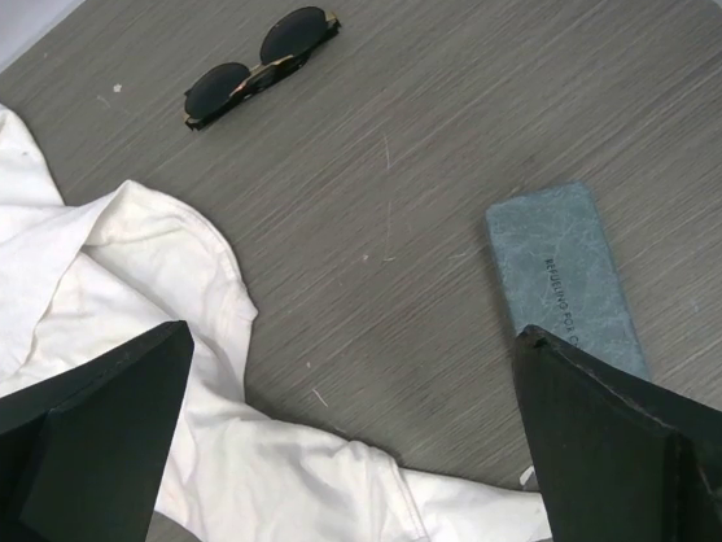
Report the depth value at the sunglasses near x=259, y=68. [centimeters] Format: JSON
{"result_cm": 42.8}
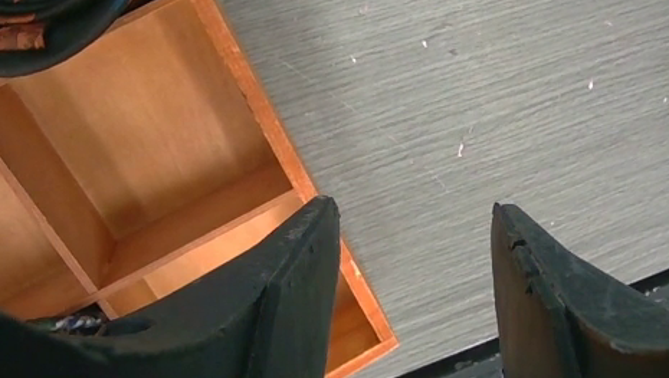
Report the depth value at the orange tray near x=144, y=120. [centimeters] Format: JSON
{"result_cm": 27.6}
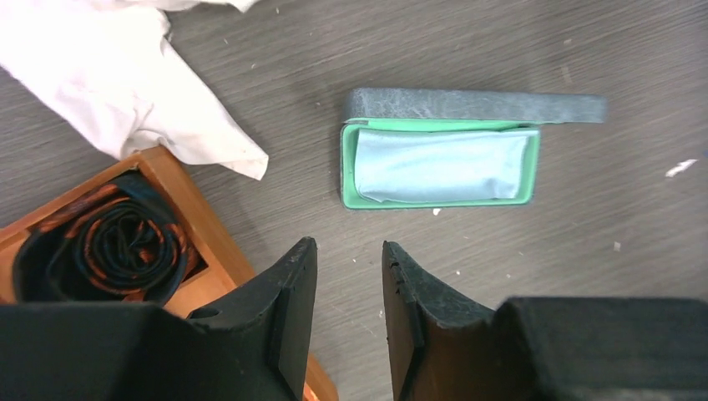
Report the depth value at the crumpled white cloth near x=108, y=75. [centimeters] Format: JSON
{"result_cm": 24.3}
